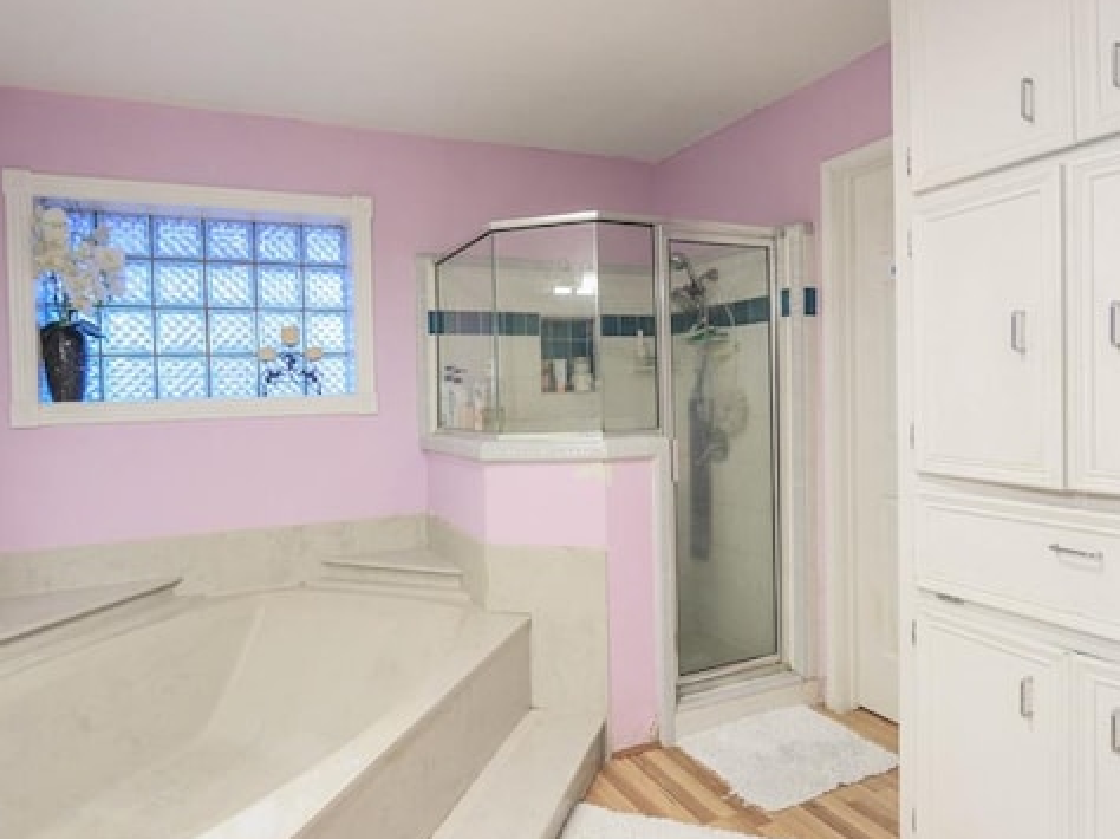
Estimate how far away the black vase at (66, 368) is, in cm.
258.8
